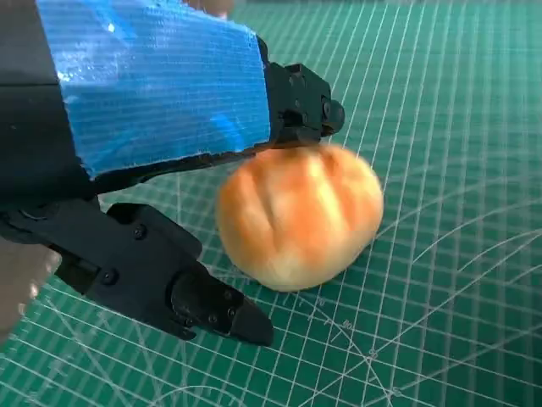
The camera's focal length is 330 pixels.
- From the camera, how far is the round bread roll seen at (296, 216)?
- 13.5 cm
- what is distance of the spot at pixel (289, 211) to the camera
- 13.5 cm
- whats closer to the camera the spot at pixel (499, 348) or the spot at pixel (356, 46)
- the spot at pixel (499, 348)
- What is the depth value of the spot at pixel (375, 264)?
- 16.2 cm
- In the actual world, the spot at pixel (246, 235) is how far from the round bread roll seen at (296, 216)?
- 2.2 cm
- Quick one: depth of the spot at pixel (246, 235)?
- 13.7 cm
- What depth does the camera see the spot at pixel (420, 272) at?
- 15.6 cm
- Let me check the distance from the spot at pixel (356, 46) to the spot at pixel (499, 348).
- 22.1 cm
